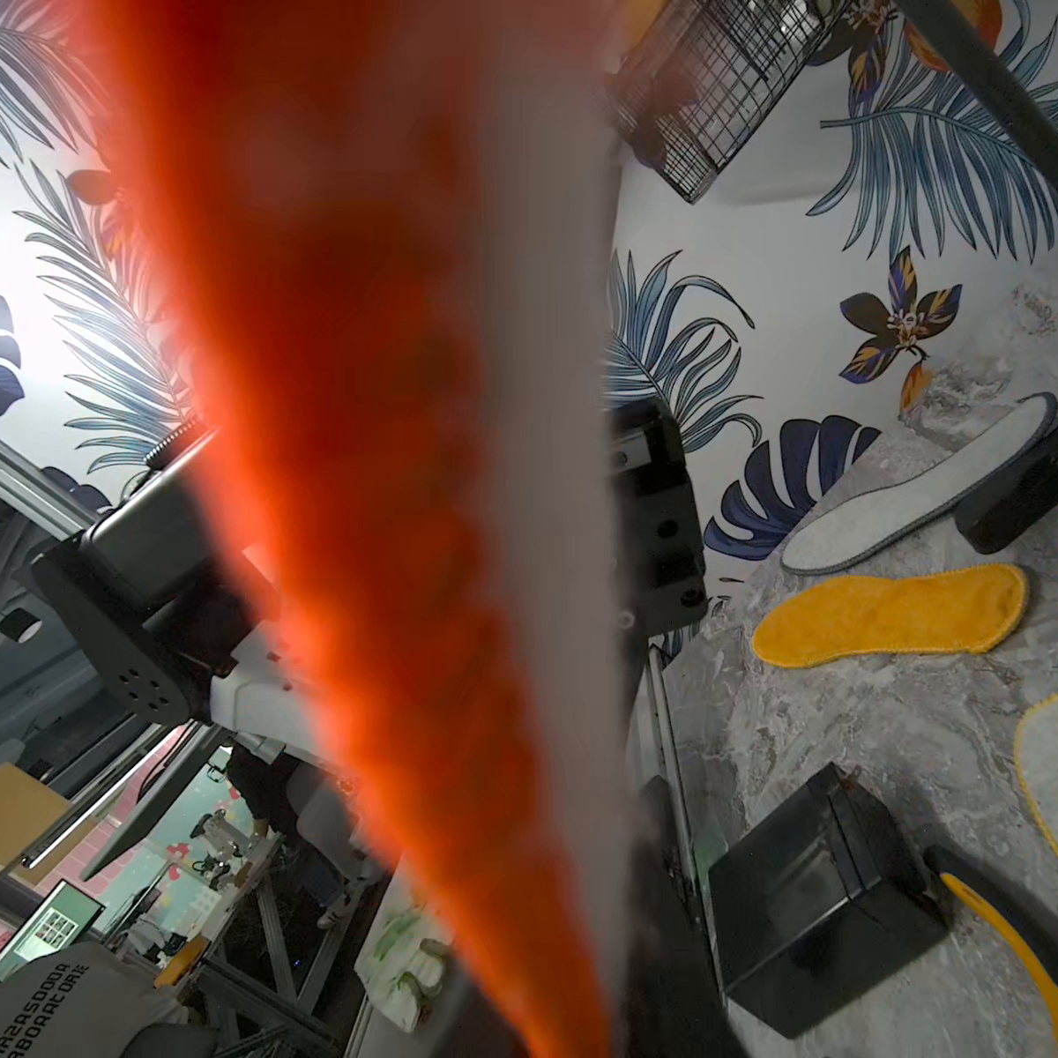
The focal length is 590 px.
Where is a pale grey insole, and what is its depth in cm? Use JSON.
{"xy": [885, 512], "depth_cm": 49.8}
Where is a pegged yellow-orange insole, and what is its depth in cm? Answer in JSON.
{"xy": [956, 611], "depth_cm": 36.8}
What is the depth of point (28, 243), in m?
0.59
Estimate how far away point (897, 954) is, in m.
0.07
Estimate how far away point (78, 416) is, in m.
0.63
